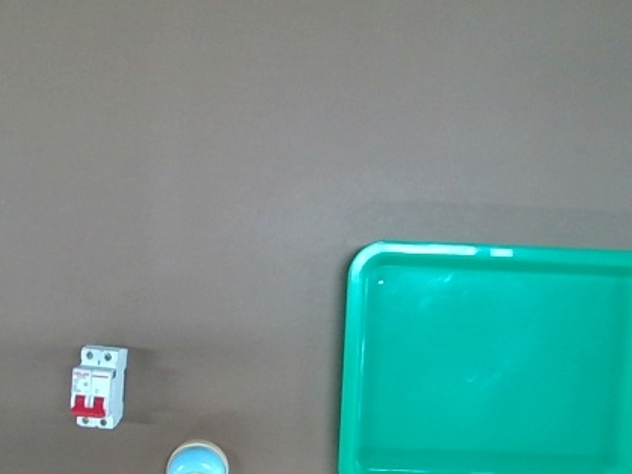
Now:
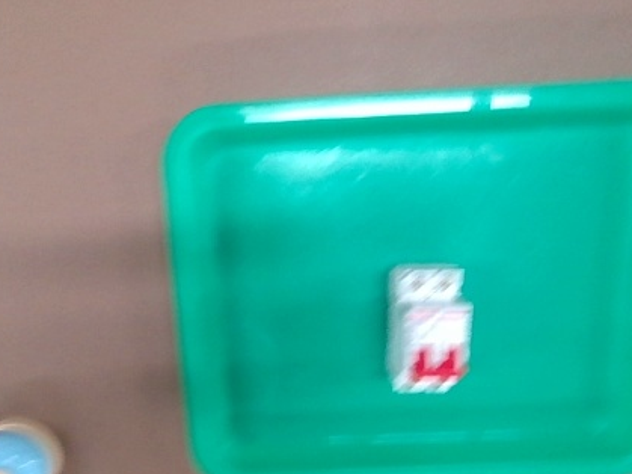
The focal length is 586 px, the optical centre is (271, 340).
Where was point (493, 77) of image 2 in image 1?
[549, 242]
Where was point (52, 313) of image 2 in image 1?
[246, 365]
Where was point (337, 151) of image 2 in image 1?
[450, 276]
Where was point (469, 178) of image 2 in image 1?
[532, 301]
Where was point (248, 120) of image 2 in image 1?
[400, 250]
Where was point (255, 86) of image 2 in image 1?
[404, 232]
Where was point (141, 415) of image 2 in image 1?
[296, 443]
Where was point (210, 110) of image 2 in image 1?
[381, 245]
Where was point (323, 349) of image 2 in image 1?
[429, 405]
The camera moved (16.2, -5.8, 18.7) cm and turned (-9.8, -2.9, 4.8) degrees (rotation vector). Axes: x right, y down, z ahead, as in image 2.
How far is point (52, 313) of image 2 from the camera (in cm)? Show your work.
Same point in image 1: (246, 365)
Lens distortion: small
With the camera's turn undone = (246, 365) rotated by (9.8, 2.9, -4.8) degrees = (274, 265)
Disparity in x = 274 − 52 = 222 px
Pixels from centre = 274 − 271 = 3 px
Depth = (focal length × move right − pixels from centre × move ahead) / disparity = (586 × 16.2 − 3 × 18.7) / 222 = (9493.2 − 56.1) / 222 = 9437.1 / 222 = 42.5 cm
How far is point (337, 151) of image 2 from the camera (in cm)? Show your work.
Same point in image 1: (450, 276)
Lens distortion: small
With the camera's turn undone = (450, 276) rotated by (9.8, 2.9, -4.8) degrees = (480, 153)
Disparity in x = 480 − 337 = 143 px
Pixels from centre = 480 − 271 = 209 px
Depth = (focal length × move right − pixels from centre × move ahead) / disparity = (586 × 16.2 − 209 × 18.7) / 143 = (9493.2 − 3908.3) / 143 = 5584.9 / 143 = 39.1 cm
